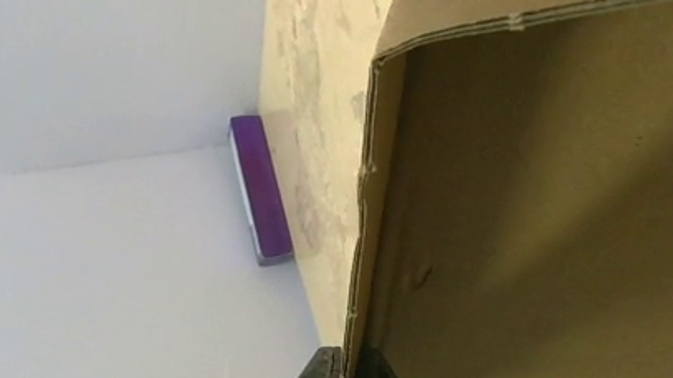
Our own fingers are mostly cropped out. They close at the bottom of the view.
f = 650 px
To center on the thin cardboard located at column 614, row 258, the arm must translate right.
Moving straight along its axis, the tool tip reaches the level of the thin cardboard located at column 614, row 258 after 3cm.
